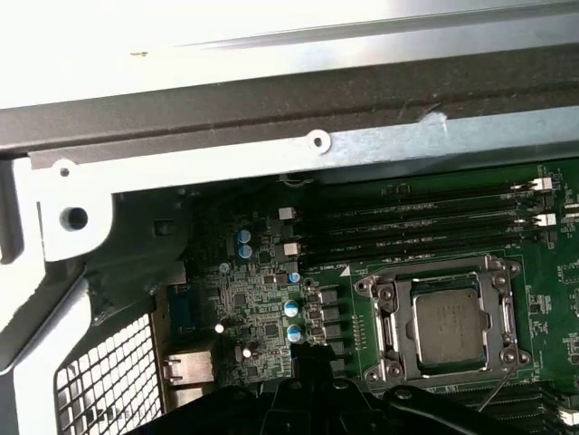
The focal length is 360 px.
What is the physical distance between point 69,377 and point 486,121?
14.0 cm

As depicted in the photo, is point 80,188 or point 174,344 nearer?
point 80,188

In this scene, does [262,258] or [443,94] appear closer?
[443,94]

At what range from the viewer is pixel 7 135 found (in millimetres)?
69

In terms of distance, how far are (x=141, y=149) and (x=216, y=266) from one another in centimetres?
15.7

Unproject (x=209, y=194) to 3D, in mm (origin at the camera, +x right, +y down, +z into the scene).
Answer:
(-39, -14, 173)

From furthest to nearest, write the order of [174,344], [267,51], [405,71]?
1. [267,51]
2. [174,344]
3. [405,71]

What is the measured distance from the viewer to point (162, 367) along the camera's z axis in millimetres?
189

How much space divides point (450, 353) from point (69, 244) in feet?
0.699

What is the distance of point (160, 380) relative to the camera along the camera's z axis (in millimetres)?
186

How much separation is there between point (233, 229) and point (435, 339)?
13.9 cm

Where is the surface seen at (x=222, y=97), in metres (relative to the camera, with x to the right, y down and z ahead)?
(-0.013, -0.024, 0.069)

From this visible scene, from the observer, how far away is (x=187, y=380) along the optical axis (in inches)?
7.52

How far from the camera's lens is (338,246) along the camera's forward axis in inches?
8.65

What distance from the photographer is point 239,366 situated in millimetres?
221

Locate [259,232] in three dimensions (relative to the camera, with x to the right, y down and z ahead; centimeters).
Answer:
(-1.9, 0.6, 22.1)

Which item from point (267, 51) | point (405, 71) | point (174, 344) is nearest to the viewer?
point (405, 71)

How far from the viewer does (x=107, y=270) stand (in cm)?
9.9

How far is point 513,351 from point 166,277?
8.24 inches

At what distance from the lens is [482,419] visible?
0.091m

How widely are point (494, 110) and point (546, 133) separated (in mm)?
12

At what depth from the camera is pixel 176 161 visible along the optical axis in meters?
0.070

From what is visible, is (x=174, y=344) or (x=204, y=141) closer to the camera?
(x=204, y=141)
